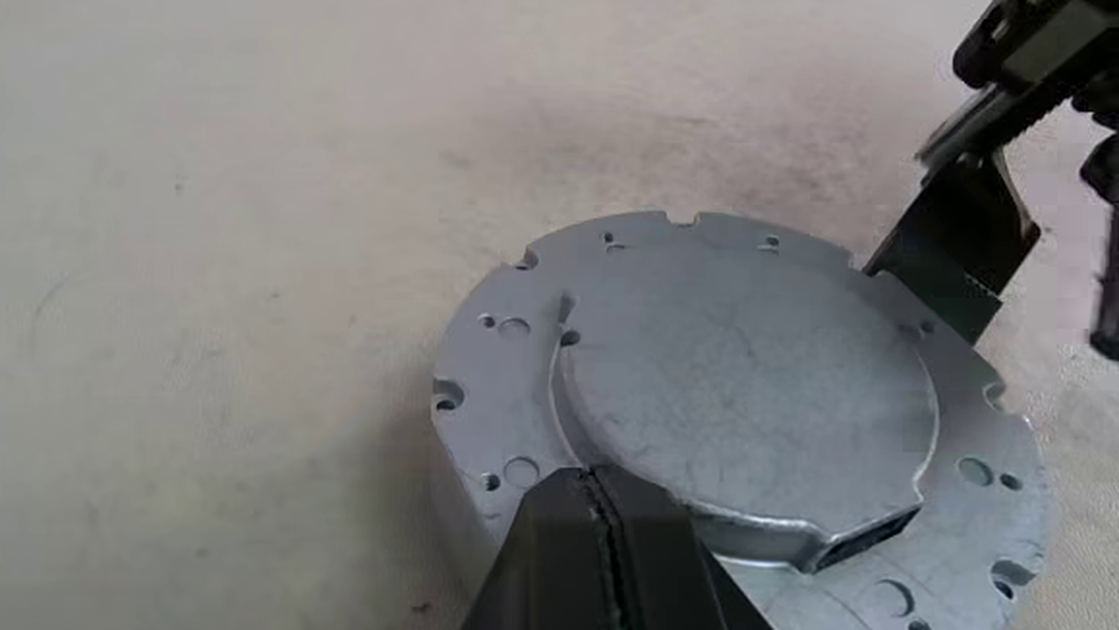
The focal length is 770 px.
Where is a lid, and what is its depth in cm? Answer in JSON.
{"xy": [752, 393], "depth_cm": 11.8}
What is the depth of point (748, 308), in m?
0.13
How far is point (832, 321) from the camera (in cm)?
13.1
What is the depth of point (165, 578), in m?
0.12
